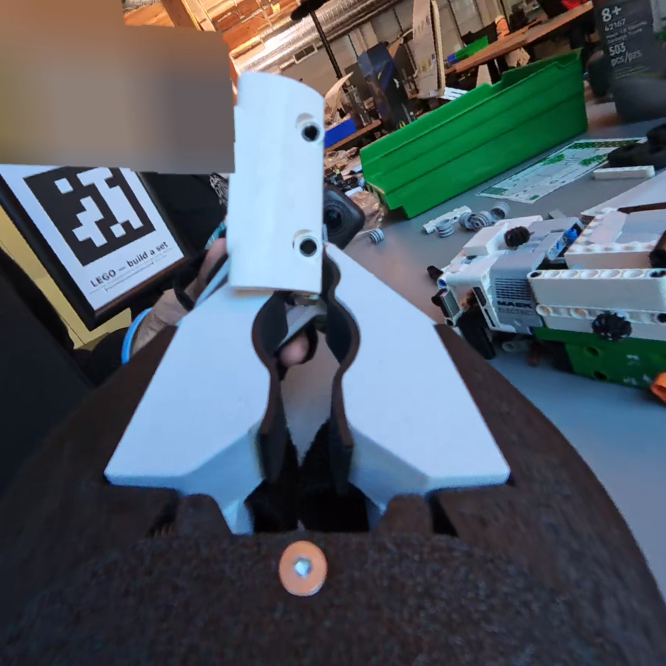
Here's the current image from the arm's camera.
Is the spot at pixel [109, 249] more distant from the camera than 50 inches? no
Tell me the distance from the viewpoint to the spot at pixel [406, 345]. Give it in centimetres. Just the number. 9.1
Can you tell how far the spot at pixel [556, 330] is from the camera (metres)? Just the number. 0.214
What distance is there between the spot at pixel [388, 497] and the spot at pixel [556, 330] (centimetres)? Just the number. 17.7
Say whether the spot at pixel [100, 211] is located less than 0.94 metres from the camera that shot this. yes
